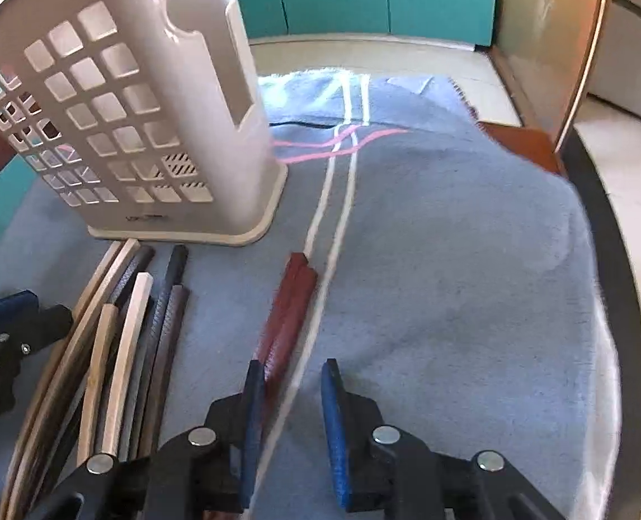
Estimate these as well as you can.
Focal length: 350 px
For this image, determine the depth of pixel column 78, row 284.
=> That's 17.4cm.
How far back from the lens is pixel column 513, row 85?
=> Looks like 92.8cm.
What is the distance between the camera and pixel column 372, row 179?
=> Close to 17.3cm.
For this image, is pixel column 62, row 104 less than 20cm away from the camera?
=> yes
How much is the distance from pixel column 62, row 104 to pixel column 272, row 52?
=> They're about 137.1cm apart.
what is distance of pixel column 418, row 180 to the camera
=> Estimated at 15.9cm.
